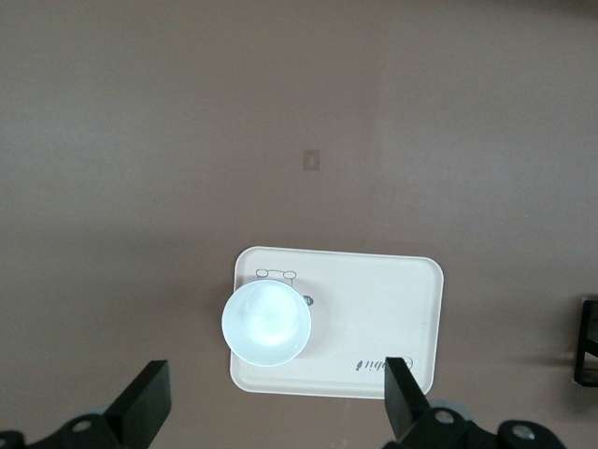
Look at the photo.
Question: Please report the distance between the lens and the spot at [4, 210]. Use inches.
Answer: 20.5 inches

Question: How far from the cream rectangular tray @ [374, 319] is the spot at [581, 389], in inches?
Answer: 13.6 inches

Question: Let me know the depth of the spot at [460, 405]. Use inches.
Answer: 21.9 inches

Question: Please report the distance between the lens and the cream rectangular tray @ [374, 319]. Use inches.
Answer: 21.4 inches

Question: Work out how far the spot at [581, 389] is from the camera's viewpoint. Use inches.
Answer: 22.0 inches

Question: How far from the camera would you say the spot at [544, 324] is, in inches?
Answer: 21.6 inches

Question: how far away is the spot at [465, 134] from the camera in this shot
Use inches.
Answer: 20.6 inches

